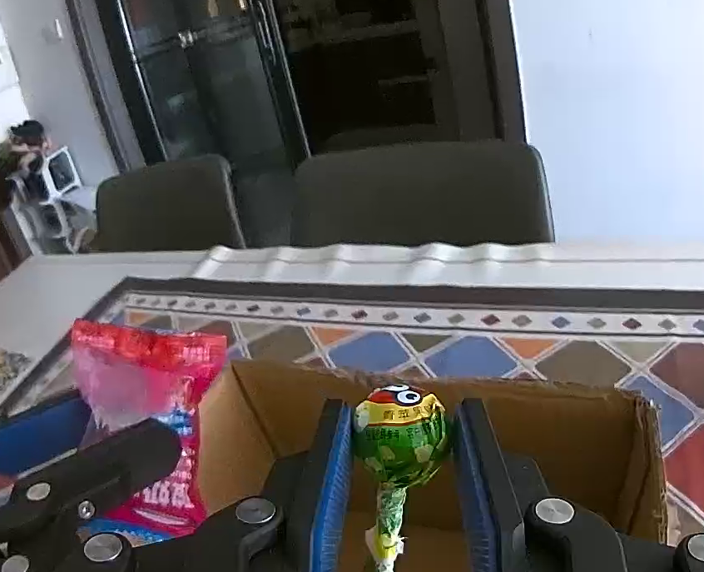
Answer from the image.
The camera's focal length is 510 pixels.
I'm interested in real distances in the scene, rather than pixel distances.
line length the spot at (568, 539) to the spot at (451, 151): 62.5 cm
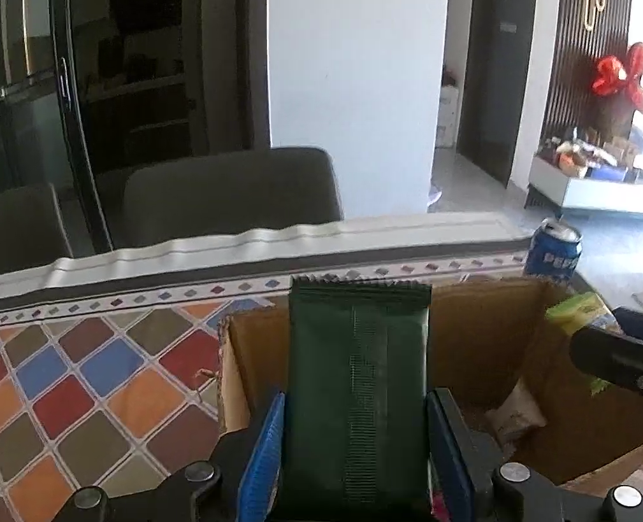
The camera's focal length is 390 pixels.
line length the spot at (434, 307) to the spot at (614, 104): 270.6 cm
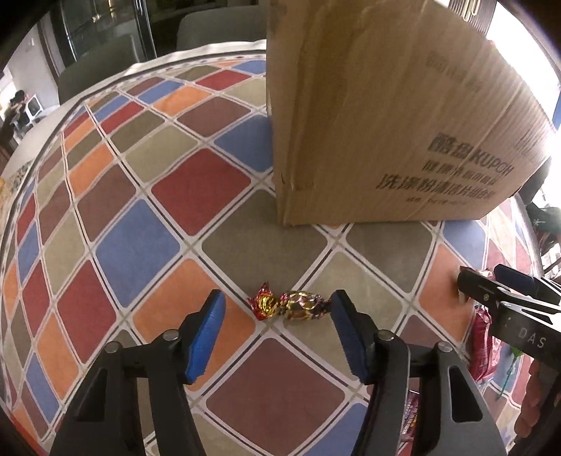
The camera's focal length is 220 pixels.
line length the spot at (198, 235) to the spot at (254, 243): 4.1 cm
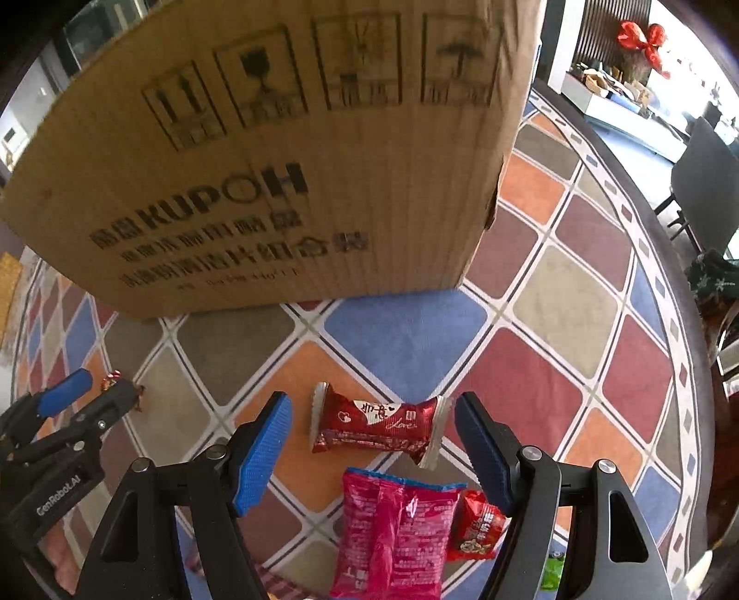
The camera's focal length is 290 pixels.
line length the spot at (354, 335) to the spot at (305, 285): 3.7 cm
